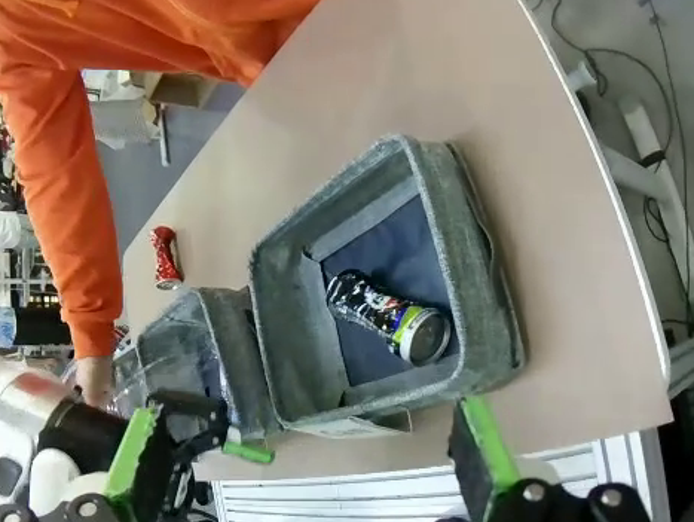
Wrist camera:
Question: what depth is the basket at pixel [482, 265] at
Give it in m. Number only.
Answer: 0.429

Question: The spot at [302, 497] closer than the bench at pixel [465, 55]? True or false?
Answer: False.

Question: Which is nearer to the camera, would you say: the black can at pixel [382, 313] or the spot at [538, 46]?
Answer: spot at [538, 46]

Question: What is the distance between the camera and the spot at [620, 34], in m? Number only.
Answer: 1.104

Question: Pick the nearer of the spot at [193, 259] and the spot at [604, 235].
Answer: spot at [604, 235]

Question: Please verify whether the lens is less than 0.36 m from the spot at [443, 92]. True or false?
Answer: False.

